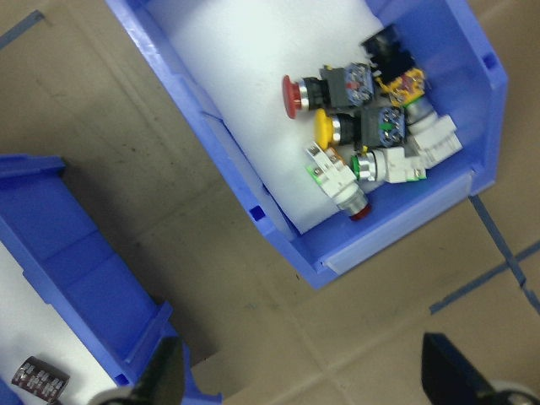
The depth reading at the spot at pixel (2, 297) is 396mm.
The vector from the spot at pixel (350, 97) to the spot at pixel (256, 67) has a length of 94mm.
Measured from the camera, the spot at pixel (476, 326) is 438mm away.
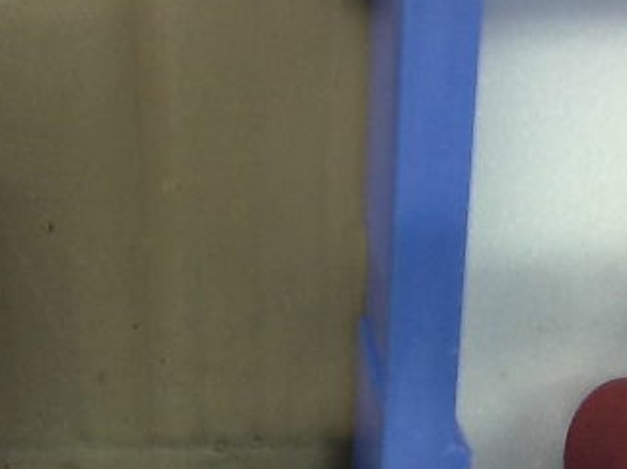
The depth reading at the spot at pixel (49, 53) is 252mm.
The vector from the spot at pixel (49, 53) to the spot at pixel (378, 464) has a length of 162mm.
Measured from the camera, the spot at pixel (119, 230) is 269mm away.
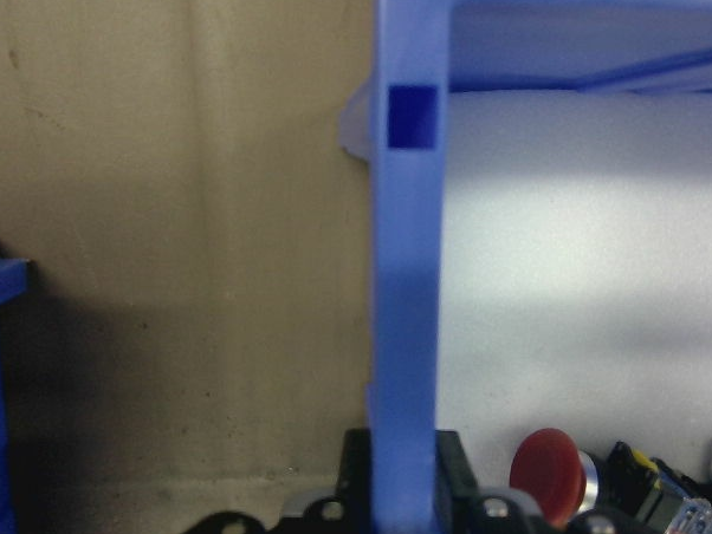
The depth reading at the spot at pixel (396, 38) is 90mm.
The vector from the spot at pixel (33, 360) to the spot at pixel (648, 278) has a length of 256mm.
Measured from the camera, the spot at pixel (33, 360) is 233mm away.
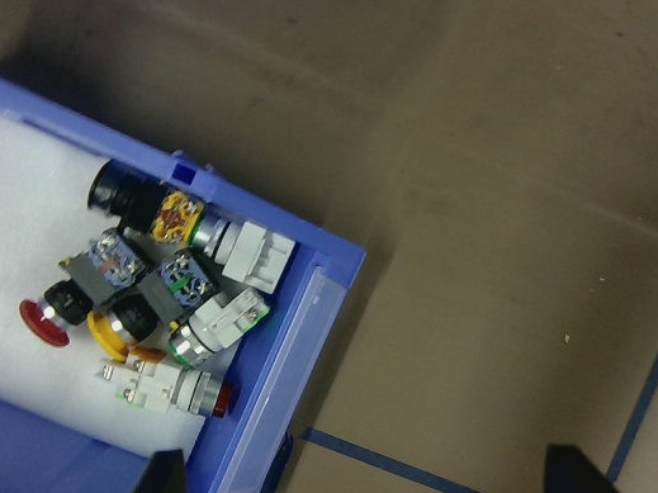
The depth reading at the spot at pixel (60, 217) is 385mm.
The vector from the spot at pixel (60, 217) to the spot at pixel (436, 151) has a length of 264mm.
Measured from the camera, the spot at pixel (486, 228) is 431mm away.
